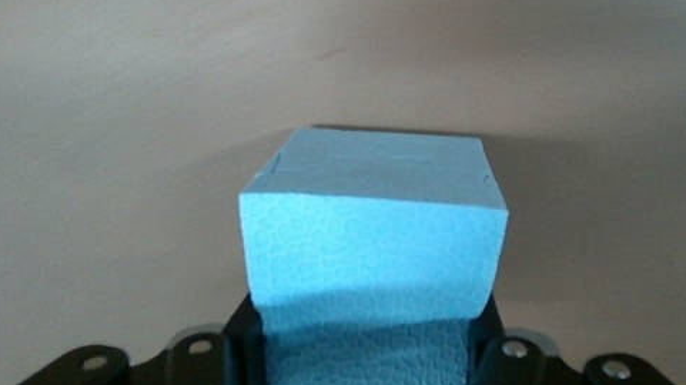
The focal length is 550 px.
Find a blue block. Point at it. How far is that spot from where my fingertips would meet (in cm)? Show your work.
Where the fingertips would meet: at (373, 322), depth ~ 16.4 cm
Blue block: at (372, 231), depth ~ 12.6 cm
Forward = object depth - fingertip depth = 12.6 - 16.4 = -3.8 cm
Right of the fingertips ~ 0.2 cm
Down from the fingertips ~ -3.5 cm
Straight-line distance = sqrt(forward**2 + right**2 + down**2) = sqrt((-3.8)**2 + 0.2**2 + (-3.5)**2) = 5.2 cm
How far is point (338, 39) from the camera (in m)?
0.170
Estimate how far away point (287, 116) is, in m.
0.175
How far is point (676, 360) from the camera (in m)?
0.185
